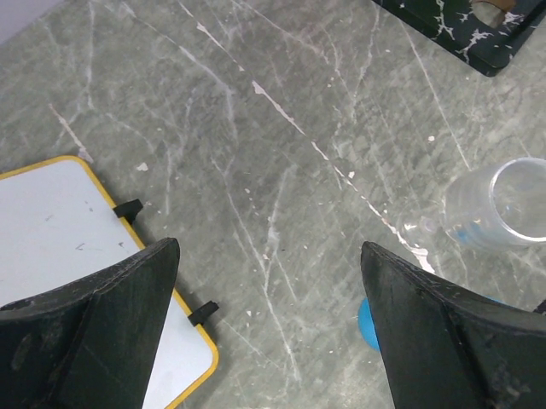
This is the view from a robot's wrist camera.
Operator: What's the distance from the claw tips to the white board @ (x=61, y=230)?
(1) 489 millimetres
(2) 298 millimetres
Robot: (2) 298 millimetres
